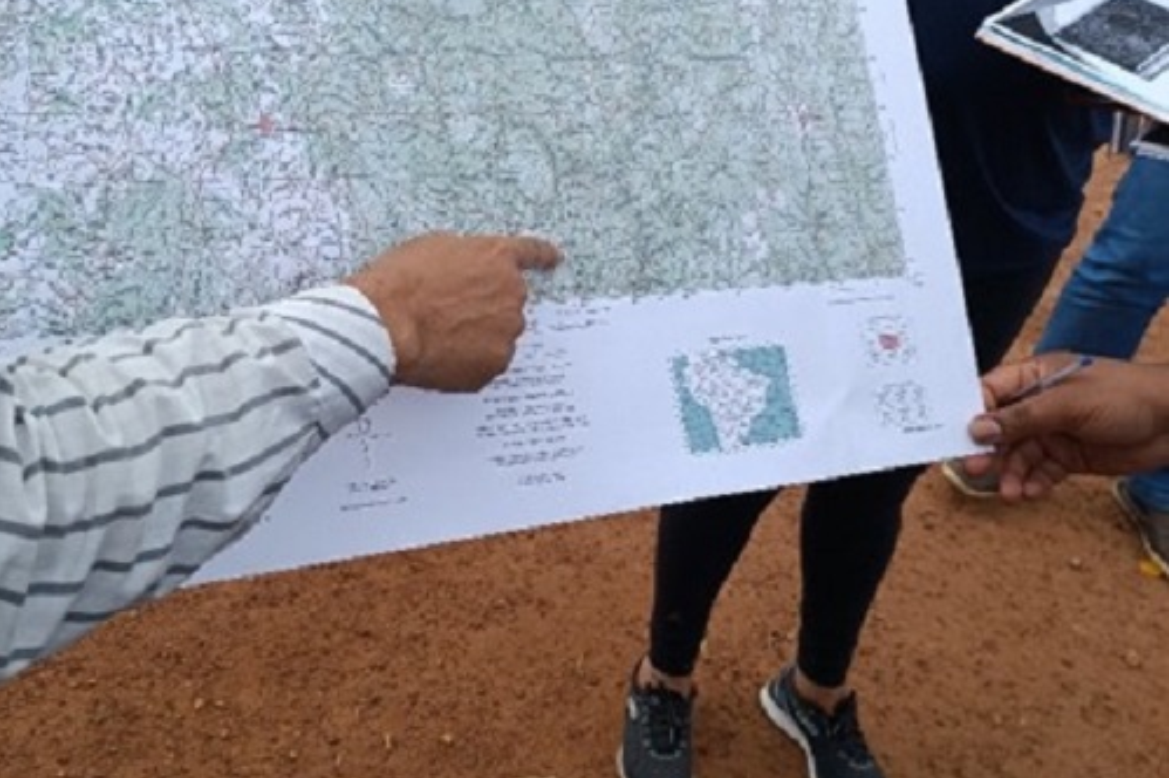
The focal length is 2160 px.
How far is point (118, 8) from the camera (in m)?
1.431
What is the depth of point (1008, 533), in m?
2.757
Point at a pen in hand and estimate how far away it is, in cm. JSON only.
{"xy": [1050, 380], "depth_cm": 173.1}
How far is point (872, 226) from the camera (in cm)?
168.4
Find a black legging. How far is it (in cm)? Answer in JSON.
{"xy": [828, 530], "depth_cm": 207.0}
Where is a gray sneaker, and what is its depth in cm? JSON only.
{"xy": [830, 751], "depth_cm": 222.8}
